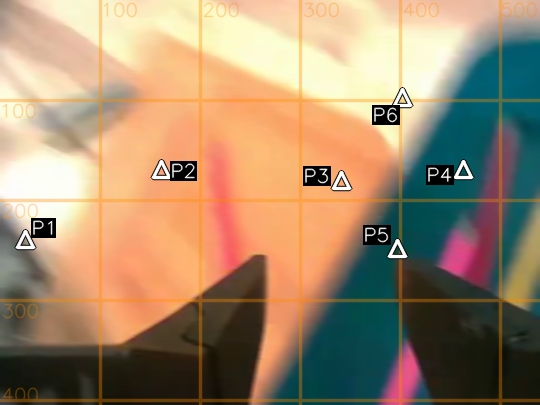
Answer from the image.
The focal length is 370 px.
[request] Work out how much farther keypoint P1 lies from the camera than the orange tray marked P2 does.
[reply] 112 mm.
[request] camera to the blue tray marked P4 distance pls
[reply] 195 mm.
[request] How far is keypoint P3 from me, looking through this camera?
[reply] 236 mm.
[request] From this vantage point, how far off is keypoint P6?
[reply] 220 mm.
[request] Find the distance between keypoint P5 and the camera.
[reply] 212 mm.
